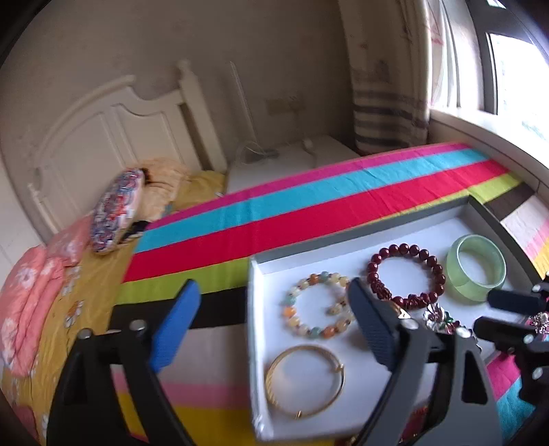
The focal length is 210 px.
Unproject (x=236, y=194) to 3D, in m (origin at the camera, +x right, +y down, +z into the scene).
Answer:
(-0.070, -0.059, 0.386)

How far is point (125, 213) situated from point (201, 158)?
19.08 inches

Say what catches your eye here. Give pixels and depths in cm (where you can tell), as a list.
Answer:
- white tray (256, 343): 14.3 cm
- pastel bead bracelet (317, 300)
- gold bangle (304, 381)

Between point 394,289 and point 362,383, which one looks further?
point 394,289

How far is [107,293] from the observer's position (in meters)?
0.491

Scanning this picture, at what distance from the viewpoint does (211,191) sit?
78.8cm

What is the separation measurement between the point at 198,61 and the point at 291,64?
41.9 cm

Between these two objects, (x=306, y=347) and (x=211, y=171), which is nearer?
(x=306, y=347)

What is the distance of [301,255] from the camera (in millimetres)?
211

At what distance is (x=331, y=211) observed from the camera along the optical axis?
282mm

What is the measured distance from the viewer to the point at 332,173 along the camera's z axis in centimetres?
36.0

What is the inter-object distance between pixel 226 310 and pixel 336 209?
0.628 ft

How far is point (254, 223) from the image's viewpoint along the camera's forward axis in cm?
30.4

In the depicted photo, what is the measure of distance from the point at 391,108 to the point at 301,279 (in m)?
0.735

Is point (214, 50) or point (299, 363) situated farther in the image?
point (214, 50)

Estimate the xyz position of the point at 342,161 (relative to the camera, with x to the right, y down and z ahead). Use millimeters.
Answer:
(245, -232, 708)

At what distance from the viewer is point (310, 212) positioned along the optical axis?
0.959 feet

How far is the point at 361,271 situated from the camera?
0.192 meters
